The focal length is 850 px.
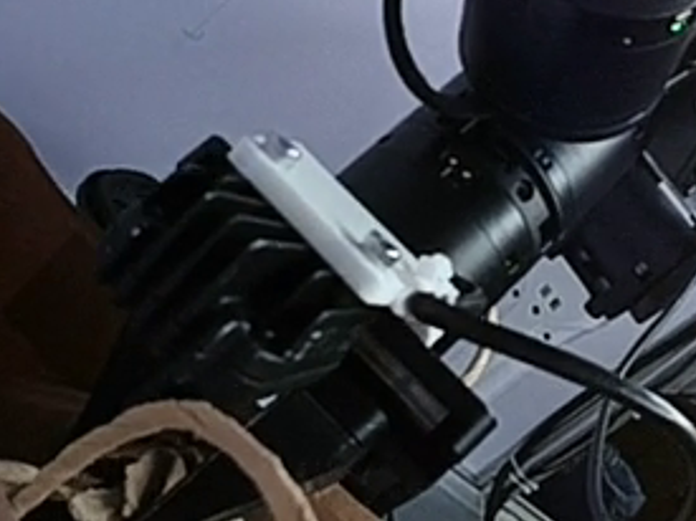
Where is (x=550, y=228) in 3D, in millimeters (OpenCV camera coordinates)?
(56, -8, 234)

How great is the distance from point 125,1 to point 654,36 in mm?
650

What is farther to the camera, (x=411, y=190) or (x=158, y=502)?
(x=411, y=190)

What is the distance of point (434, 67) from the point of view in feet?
2.43

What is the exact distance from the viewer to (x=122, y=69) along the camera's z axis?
764 millimetres

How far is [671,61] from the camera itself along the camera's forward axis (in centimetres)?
18.6

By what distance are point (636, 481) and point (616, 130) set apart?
2.96 m

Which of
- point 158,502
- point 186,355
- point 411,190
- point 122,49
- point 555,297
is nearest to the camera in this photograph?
point 186,355

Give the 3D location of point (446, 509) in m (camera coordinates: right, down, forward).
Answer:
(0.103, 0.262, 0.869)

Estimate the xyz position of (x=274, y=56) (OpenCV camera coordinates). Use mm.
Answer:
(-66, -181, 747)

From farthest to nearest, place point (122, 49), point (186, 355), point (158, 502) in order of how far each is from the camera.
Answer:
1. point (122, 49)
2. point (158, 502)
3. point (186, 355)

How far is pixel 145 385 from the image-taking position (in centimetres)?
19.4

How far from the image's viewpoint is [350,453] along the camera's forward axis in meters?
0.19

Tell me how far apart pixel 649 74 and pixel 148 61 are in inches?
25.31

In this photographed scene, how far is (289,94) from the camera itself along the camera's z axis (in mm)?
762

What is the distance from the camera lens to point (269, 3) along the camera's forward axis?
28.49 inches

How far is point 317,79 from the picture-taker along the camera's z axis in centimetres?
75.4

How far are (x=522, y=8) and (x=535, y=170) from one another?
0.06 m

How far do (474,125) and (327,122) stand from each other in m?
0.56

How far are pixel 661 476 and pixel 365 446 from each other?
120.27 inches

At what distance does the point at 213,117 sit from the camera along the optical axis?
777 millimetres

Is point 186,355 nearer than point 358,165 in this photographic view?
Yes
